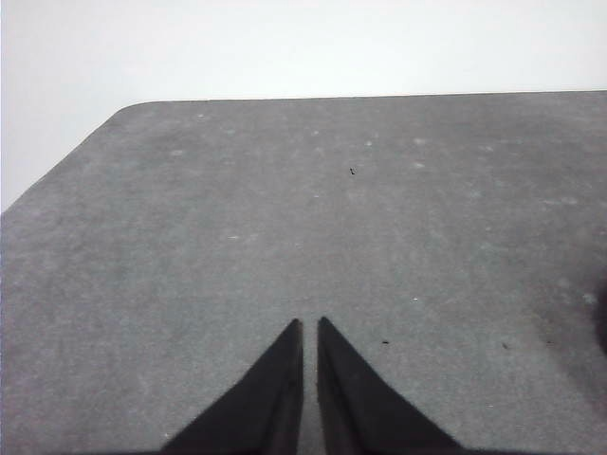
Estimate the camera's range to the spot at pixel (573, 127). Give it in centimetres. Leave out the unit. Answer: 57.6
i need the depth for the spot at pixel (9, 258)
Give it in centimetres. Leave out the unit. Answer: 35.9
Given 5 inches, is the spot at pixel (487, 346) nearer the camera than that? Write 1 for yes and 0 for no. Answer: 0
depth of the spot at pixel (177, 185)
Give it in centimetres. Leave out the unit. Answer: 46.1
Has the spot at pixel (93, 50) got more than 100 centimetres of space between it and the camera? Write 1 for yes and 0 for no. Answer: 0
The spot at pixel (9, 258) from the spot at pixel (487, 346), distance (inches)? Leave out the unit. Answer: 14.7
